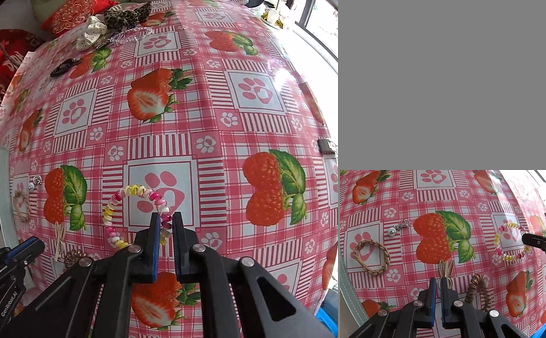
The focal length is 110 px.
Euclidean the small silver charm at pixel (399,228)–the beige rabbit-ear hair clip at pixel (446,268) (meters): 0.089
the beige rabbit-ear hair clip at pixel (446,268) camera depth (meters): 0.155
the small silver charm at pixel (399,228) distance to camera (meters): 0.153
